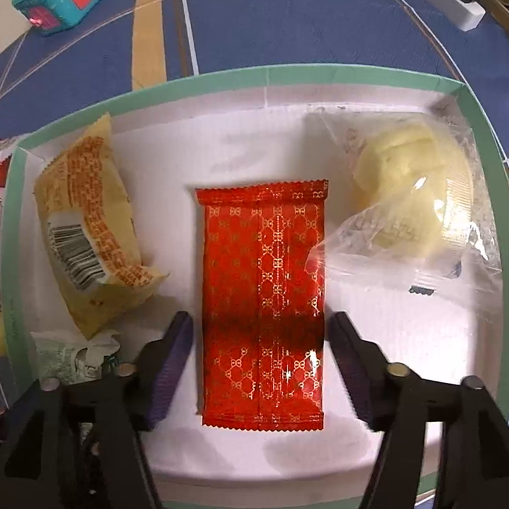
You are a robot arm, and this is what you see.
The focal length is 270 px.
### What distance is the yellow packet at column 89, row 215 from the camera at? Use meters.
0.104 meters

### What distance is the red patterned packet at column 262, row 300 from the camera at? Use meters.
0.119 meters

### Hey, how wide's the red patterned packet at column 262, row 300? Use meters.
0.055 meters

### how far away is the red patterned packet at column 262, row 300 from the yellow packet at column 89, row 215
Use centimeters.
8.6 centimeters

